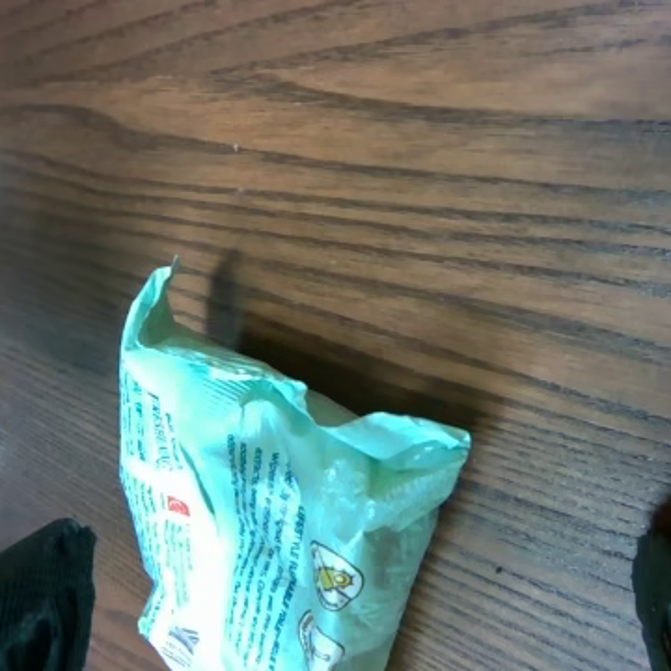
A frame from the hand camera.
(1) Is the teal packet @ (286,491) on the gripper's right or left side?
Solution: left
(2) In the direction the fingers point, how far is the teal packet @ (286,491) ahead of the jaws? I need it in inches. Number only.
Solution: 0.6
